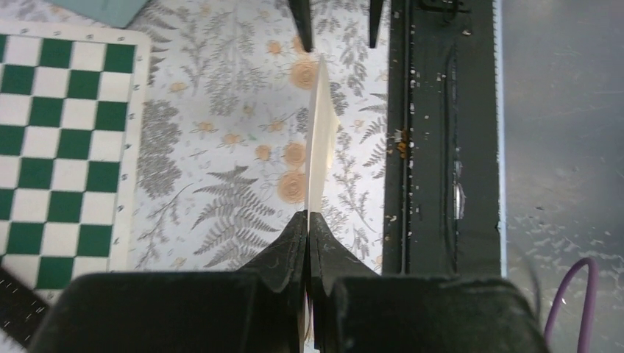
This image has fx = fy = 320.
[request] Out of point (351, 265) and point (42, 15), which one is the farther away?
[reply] point (42, 15)
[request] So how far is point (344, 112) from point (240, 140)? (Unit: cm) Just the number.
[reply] 13.5
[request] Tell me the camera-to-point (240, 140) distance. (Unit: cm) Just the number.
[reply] 39.0
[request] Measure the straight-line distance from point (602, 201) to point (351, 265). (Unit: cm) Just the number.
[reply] 50.4
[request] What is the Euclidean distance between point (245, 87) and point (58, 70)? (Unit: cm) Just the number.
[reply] 22.5
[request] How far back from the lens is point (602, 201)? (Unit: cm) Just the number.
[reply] 42.0
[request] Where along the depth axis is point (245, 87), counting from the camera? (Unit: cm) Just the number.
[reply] 39.9
